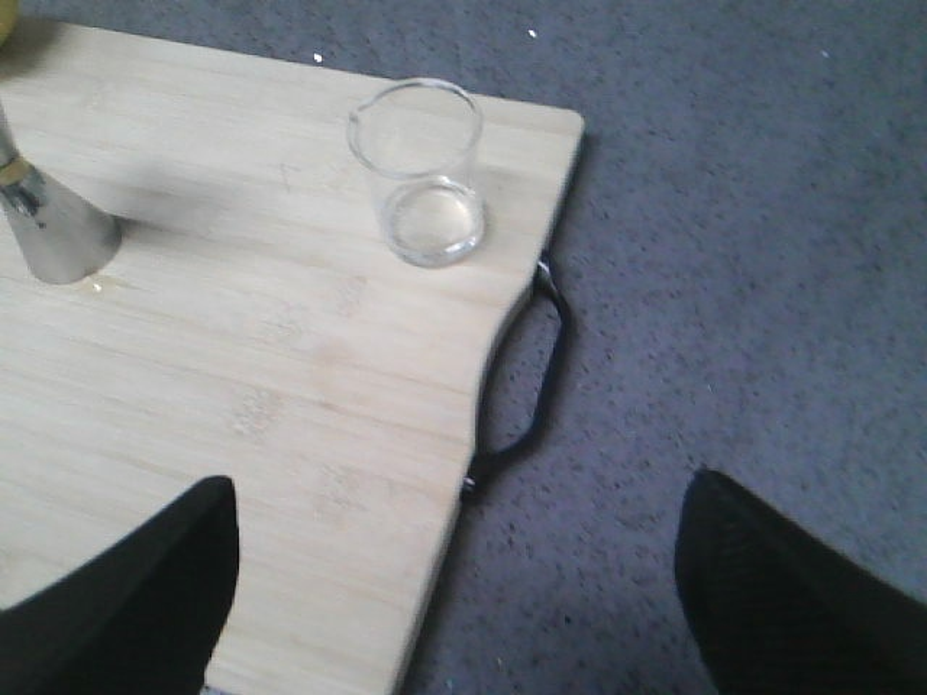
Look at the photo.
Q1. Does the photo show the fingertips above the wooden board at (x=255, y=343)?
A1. Nope.

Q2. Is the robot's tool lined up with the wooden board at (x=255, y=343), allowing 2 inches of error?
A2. Nope.

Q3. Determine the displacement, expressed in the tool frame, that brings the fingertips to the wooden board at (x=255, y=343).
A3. Left: 3.3 inches, down: 1.3 inches, forward: 6.5 inches.

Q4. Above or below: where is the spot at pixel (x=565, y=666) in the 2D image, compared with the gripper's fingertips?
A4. Below.

